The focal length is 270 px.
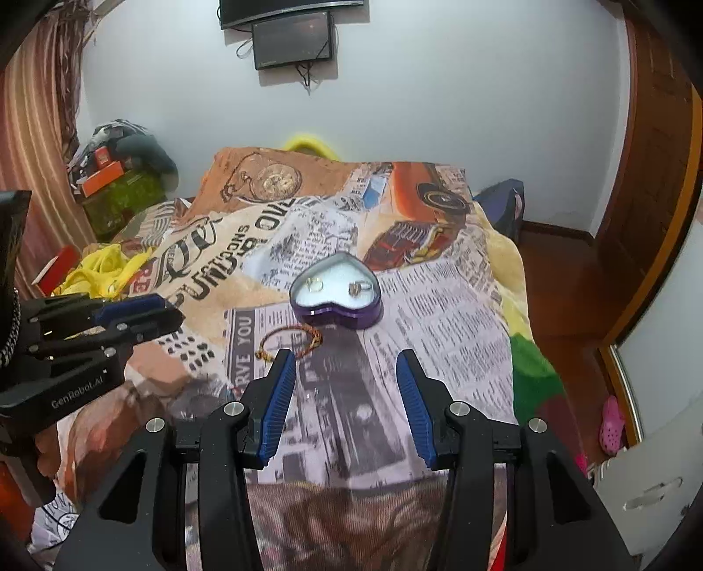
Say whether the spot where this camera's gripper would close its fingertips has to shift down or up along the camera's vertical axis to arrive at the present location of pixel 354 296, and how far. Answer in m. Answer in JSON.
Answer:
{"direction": "up", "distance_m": 0.031}

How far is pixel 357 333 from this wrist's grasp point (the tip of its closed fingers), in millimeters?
161

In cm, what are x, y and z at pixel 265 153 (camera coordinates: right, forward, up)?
(-22.2, 68.5, 39.3)

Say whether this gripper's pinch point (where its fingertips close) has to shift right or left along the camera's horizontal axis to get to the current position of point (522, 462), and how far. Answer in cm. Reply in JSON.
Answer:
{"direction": "right", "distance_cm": 5.0}

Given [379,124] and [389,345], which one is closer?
[389,345]

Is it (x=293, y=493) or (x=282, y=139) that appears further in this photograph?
(x=282, y=139)

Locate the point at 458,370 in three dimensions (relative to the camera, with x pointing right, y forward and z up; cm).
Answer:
(11.1, 23.6, -7.6)

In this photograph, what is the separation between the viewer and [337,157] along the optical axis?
1.356 meters

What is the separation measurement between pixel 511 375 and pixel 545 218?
1785 millimetres

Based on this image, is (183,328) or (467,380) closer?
(467,380)

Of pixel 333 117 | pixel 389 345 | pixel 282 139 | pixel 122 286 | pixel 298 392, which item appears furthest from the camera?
pixel 282 139

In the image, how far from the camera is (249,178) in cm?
61.7

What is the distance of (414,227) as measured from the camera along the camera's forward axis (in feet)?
1.408

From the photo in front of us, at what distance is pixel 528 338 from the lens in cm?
27.3

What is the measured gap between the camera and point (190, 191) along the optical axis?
1533mm

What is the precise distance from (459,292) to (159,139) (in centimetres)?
190.9

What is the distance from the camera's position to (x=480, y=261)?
1.328 feet

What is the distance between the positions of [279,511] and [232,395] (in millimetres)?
118

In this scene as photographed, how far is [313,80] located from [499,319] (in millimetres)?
1383

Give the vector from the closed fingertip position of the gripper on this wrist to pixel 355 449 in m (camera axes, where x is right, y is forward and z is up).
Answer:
(0.008, 0.050, -0.082)

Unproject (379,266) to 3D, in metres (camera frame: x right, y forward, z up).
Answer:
(0.050, 0.369, 0.034)

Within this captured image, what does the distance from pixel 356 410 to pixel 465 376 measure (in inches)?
4.25

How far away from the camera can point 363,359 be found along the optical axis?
25.4 cm

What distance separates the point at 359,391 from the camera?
0.223 metres

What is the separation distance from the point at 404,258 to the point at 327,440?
272 millimetres

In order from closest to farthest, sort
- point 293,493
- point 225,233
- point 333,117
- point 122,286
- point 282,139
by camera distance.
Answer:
point 293,493 < point 225,233 < point 122,286 < point 333,117 < point 282,139

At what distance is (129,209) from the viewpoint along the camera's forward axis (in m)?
1.005
